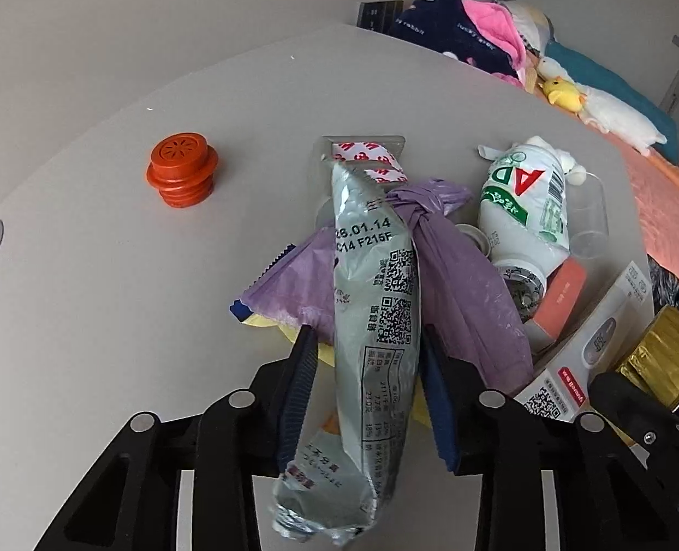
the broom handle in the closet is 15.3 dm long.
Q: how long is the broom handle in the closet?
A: 15.3 dm
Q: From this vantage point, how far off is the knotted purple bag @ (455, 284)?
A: Looks like 13.6 cm.
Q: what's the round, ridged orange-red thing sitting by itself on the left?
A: a stopper or cap
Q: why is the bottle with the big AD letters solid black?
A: it isn't black, the bottle with the AD letters is mostly white with green and red print.
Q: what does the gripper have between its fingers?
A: it has a long silver wrapper with printed text and codes between its fingers.
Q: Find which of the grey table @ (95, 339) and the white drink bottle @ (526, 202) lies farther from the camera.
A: The farther one is the white drink bottle.
